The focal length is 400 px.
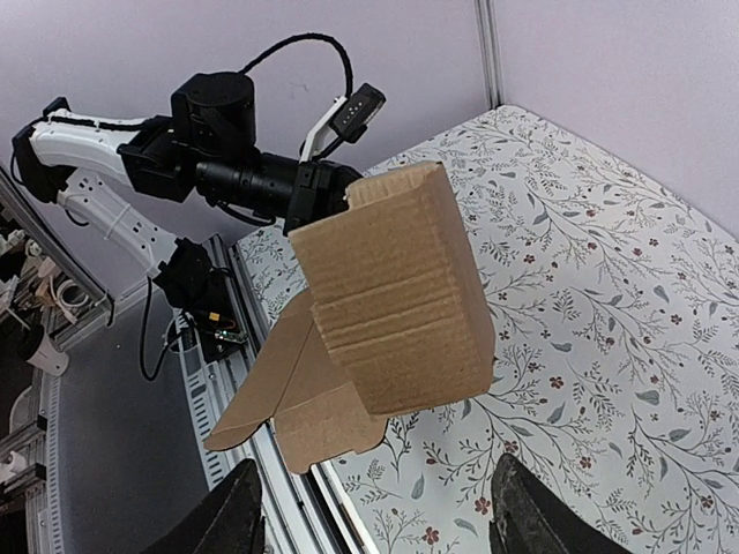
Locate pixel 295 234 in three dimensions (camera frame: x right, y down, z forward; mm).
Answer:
(-27, -14, 136)

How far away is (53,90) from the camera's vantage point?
45.7 cm

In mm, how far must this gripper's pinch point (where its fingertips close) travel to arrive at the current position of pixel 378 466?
365

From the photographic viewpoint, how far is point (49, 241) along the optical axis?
58.5cm

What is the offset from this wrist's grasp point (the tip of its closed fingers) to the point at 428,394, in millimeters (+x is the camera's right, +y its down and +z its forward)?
(22, -5, 59)

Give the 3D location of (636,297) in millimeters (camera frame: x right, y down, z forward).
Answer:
(368, 31, 460)

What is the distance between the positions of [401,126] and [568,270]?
0.50 metres

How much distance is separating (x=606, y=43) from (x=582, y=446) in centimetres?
63.7

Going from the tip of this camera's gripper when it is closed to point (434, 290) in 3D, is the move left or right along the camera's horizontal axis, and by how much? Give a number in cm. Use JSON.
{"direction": "right", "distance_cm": 2.1}

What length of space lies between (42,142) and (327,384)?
1.464 feet

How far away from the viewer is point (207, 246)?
2.545 feet

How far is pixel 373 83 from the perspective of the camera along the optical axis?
0.74 m

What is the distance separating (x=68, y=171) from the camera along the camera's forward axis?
40.8 centimetres

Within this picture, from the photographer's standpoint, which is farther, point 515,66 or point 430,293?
point 515,66

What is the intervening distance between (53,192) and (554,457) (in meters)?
0.70

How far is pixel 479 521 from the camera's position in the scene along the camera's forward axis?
0.35 metres

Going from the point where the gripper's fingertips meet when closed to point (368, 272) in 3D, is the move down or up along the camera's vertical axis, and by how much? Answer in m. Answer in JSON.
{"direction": "up", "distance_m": 0.053}

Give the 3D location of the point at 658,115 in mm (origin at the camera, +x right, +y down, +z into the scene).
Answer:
(487, -269, 506)

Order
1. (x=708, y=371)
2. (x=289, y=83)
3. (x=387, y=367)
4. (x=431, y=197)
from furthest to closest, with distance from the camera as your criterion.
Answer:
(x=289, y=83) → (x=708, y=371) → (x=387, y=367) → (x=431, y=197)

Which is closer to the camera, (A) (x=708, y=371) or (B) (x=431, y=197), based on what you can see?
(B) (x=431, y=197)

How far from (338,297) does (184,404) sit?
514 mm

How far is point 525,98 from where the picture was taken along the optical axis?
2.639ft

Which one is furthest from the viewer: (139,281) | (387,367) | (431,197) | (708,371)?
(139,281)

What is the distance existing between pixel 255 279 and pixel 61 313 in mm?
611

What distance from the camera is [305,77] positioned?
676mm

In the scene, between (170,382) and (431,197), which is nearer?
(431,197)

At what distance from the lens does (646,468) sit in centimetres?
32.4
